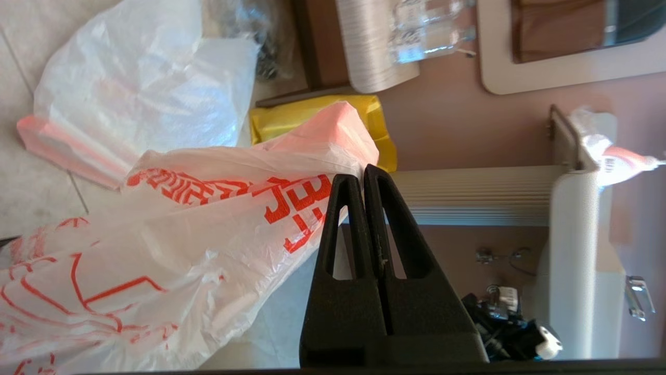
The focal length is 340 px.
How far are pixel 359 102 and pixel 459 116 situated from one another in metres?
0.358

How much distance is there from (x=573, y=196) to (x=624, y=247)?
53.8cm

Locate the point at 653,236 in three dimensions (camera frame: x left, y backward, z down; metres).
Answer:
(-0.845, -0.861, 0.114)

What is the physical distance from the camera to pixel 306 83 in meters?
1.043

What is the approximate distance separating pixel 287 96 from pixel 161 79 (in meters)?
0.346

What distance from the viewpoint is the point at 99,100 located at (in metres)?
0.572

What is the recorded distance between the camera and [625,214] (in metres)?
0.869

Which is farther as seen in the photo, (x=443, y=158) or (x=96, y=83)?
(x=443, y=158)

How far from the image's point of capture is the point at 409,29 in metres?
0.721

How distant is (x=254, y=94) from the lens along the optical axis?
956mm

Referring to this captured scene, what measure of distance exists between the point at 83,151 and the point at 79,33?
0.185 m

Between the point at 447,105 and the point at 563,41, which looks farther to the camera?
the point at 447,105

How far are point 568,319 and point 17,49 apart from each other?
104.7cm

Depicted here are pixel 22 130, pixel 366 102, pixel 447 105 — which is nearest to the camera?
pixel 22 130

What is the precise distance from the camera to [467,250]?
1.090 m

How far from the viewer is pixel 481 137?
942mm

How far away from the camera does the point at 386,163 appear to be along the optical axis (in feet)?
2.967

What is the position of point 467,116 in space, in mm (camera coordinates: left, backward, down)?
(-387, -935, -210)

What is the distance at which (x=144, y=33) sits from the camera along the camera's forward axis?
564mm

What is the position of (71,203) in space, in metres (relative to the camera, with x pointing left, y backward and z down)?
(0.440, -0.583, 0.019)

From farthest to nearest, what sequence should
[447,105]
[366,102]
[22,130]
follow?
[447,105], [366,102], [22,130]

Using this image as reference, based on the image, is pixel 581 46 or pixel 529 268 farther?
pixel 529 268

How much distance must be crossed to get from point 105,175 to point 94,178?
0.019 m
